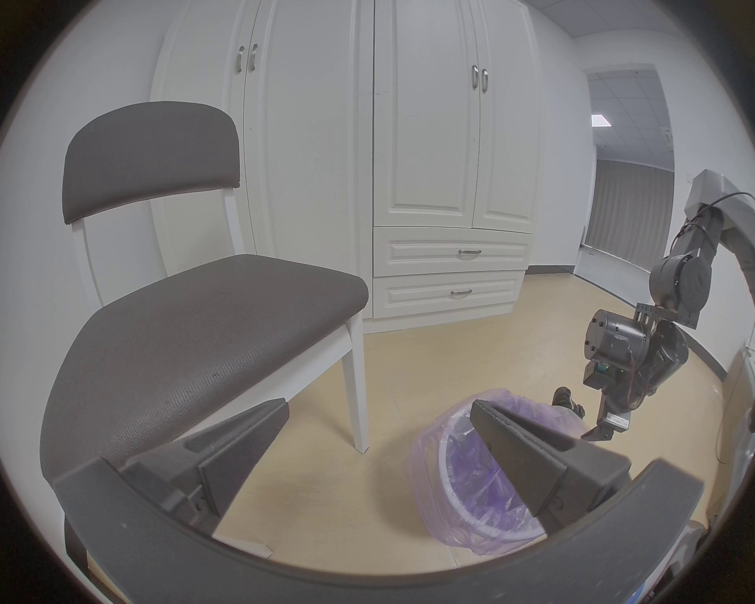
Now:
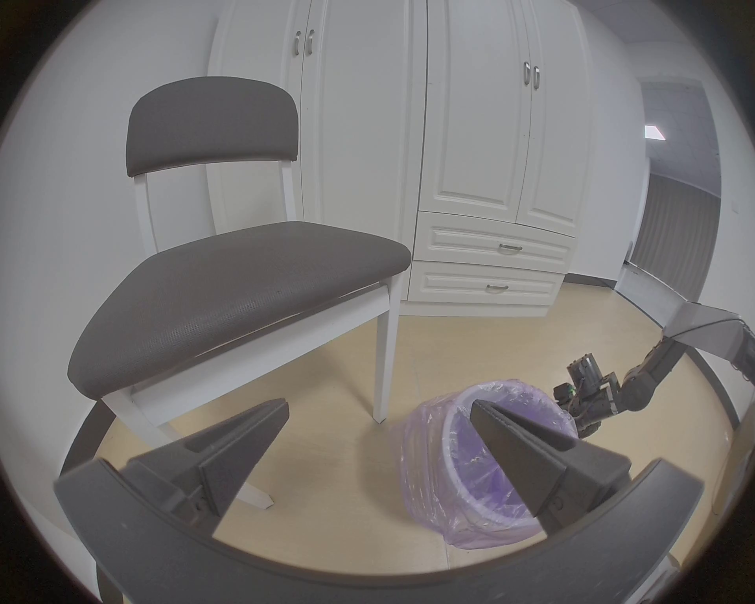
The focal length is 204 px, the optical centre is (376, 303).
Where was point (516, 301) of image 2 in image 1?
[482, 303]
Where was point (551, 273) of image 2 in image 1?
[512, 271]
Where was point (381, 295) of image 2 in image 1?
[342, 335]
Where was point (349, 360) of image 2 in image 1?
[322, 390]
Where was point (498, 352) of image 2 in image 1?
[471, 357]
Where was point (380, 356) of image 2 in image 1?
[350, 393]
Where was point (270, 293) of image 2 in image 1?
[208, 372]
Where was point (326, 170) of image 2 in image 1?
[274, 194]
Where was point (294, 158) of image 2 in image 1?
[236, 185]
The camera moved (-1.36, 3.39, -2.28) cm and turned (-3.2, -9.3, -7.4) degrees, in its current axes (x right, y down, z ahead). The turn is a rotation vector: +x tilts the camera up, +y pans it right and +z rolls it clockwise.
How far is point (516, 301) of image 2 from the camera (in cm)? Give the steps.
In image 1: (482, 303)
Lens distortion: too large to triangulate
Depth ≈ 85.7 cm
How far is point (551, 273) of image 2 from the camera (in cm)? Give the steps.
In image 1: (512, 271)
Lens distortion: too large to triangulate
Depth ≈ 77.6 cm
